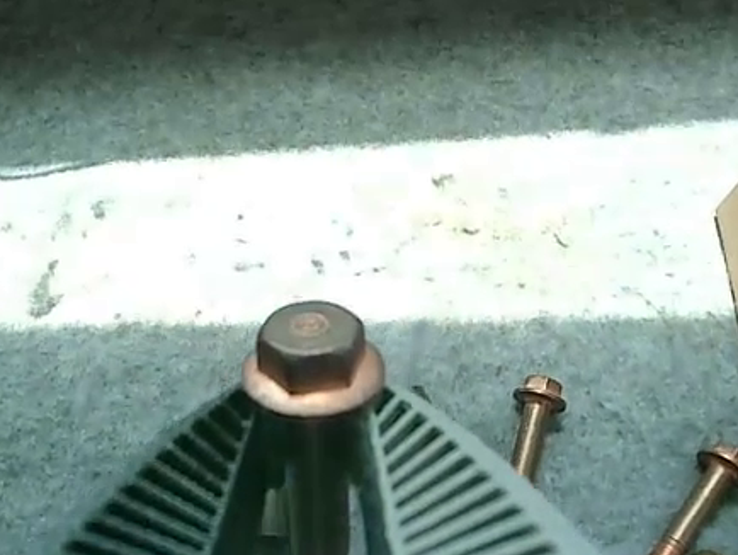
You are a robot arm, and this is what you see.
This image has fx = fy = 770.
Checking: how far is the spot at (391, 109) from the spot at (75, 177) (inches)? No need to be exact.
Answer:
6 inches
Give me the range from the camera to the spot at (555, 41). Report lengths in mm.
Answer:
421 millimeters
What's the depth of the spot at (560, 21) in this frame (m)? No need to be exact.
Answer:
0.43 meters
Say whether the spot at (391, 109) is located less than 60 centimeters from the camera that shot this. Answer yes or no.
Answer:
yes
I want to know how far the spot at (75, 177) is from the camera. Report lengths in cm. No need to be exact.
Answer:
35 centimeters
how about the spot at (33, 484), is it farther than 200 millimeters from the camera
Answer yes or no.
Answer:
yes
